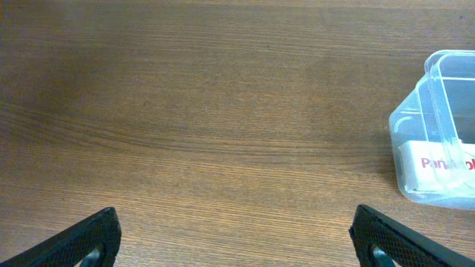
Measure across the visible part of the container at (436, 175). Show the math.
True span: about 16.0 cm
Edges: (432, 54), (432, 205)
Span in the image = 205 - 54 = 151 px
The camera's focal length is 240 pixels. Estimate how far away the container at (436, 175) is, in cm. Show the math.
Depth = focal length * true span / span in the image = 240 * 16.0 / 151 = 25.4 cm
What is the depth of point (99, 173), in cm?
30.6
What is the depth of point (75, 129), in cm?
33.5
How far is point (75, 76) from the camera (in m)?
0.377
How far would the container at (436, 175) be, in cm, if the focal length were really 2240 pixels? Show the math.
Depth = focal length * true span / span in the image = 2240 * 16.0 / 151 = 237.4 cm
